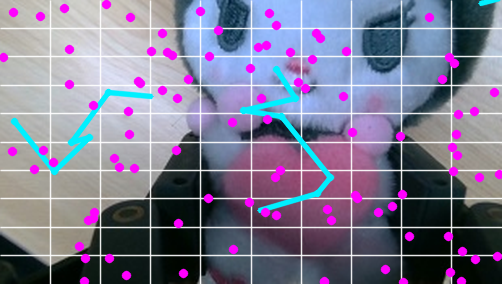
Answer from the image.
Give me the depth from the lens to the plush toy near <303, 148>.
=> The plush toy near <303, 148> sits about 7.6cm away.
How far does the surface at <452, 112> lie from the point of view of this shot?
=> The camera is 15.0cm from the surface at <452, 112>.
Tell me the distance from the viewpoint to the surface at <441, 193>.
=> That's 7.0cm.
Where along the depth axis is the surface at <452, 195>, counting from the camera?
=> About 7.0cm from the camera.
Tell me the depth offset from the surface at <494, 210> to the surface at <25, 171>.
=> It's 11.9cm deeper.
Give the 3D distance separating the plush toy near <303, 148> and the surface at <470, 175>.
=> I get 11.7cm.
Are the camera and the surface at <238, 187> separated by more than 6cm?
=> yes
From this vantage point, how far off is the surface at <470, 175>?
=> About 15.3cm.
